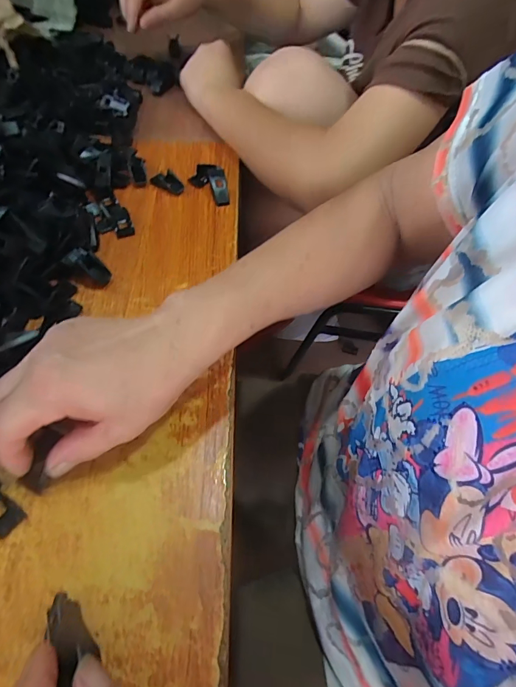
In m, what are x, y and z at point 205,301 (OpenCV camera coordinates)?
(-0.033, -0.027, 0.251)

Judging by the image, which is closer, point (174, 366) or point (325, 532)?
point (174, 366)

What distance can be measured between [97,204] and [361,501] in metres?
0.39

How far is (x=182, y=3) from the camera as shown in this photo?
0.56 m

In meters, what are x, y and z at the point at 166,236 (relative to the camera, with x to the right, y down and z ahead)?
(-0.094, -0.111, 0.407)

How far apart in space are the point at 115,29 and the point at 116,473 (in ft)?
2.80

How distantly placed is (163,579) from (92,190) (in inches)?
15.22

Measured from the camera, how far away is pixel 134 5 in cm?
53.0

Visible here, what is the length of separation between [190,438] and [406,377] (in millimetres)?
154

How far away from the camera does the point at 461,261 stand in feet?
0.67

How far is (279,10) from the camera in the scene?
2.261 ft

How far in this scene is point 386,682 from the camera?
29.5 centimetres

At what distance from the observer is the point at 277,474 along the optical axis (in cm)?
47.7

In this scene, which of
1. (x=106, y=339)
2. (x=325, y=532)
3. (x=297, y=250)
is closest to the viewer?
(x=106, y=339)

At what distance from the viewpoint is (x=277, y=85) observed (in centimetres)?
50.5

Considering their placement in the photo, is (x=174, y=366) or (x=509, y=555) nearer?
(x=509, y=555)

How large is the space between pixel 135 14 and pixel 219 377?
549 mm

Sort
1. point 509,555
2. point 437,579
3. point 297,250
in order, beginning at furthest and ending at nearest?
point 297,250, point 437,579, point 509,555

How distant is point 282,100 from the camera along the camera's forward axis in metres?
0.52

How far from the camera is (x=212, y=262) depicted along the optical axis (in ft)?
1.27

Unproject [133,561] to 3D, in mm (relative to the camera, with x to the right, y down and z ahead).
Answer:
(-76, 133, 240)

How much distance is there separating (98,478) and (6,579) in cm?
7.1

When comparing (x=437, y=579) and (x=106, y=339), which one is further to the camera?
(x=106, y=339)
